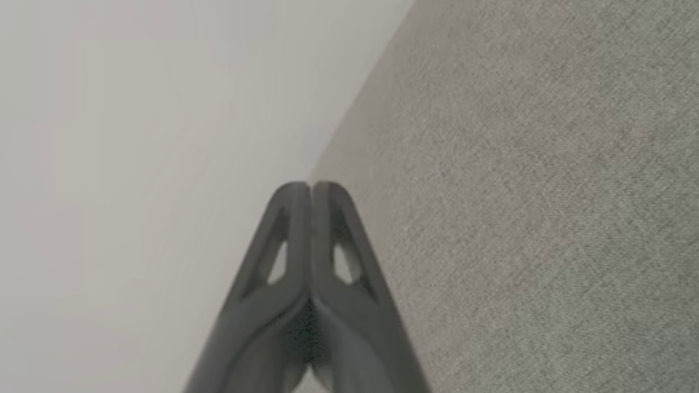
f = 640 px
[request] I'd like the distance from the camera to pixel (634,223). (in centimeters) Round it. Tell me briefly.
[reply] The range from the camera to pixel (634,223) is 19 cm.
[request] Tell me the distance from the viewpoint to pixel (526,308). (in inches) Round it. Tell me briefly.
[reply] The distance from the camera to pixel (526,308) is 9 in.
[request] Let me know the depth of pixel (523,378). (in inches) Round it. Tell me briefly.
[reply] From the lens, pixel (523,378) is about 9 in away.
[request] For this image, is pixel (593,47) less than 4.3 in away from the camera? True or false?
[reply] False.
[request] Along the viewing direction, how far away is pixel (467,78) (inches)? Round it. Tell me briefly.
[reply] Pixel (467,78) sits 12 in from the camera.
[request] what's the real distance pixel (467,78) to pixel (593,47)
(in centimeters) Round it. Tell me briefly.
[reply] The distance from pixel (467,78) to pixel (593,47) is 8 cm.
